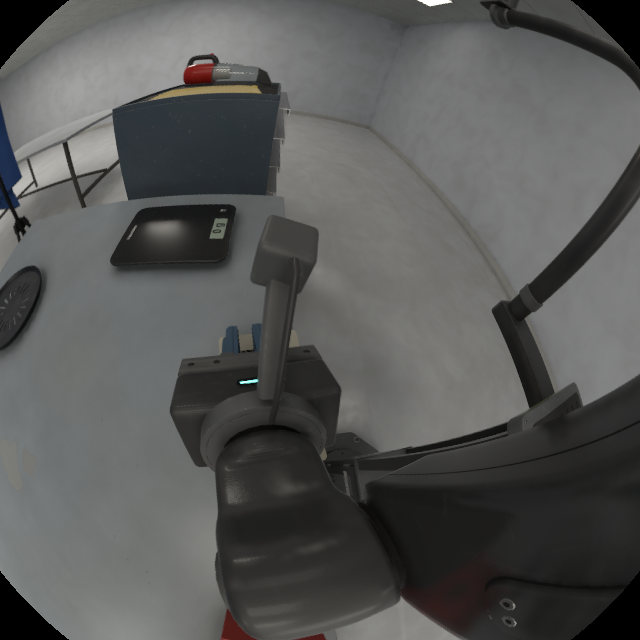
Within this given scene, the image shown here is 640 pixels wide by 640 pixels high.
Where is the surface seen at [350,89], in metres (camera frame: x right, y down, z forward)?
(0.676, -5.105, 3.696)

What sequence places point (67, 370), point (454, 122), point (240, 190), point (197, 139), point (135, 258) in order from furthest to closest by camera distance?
point (454, 122), point (240, 190), point (197, 139), point (135, 258), point (67, 370)

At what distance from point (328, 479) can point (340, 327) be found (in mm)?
1195

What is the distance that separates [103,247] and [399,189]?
9.788ft

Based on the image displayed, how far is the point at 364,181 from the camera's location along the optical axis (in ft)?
7.952

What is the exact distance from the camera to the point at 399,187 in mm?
2599

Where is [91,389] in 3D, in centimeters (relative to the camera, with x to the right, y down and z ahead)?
(-29.7, 9.0, 21.1)

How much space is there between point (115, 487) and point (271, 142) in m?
0.757

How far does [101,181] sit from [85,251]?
2706 millimetres

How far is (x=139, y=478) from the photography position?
7.10 inches

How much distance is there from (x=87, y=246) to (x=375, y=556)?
1.966 feet

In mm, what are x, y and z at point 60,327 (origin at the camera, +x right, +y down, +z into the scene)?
(-411, 12, 231)

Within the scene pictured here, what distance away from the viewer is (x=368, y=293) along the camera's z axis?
1.455 metres

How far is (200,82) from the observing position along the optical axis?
22.27 inches

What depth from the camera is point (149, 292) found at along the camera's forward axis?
12.13 inches

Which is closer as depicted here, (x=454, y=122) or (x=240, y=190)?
(x=240, y=190)

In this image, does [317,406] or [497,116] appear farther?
[497,116]

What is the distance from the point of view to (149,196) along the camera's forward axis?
0.560 meters

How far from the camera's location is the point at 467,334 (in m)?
1.483

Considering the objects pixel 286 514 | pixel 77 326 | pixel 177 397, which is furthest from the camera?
pixel 77 326

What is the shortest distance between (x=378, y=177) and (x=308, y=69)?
12.069ft

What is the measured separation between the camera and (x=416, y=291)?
157.7 centimetres

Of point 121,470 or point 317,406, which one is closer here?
point 317,406
